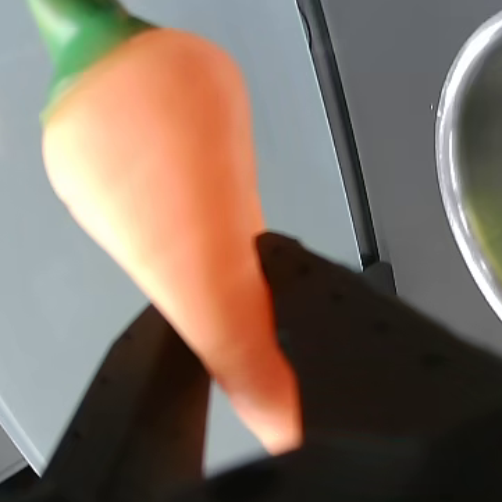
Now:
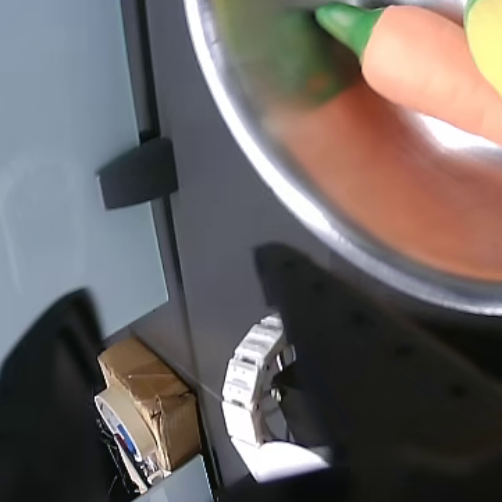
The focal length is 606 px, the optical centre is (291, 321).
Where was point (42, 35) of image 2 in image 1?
[267, 177]
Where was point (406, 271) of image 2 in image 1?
out of view
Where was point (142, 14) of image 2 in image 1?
[353, 153]
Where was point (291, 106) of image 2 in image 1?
out of view
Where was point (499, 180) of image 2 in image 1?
out of view
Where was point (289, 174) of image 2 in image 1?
out of view
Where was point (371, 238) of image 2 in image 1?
out of view
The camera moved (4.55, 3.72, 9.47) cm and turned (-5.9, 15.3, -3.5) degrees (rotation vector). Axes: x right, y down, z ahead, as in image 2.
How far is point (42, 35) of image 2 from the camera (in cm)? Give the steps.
Match in image 1: (267, 177)
Lens distortion: too large to triangulate
Estimated depth ~ 38.0 cm
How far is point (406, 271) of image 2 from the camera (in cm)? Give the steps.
Match in image 1: out of view, so can't triangulate
Estimated depth ~ 22.8 cm
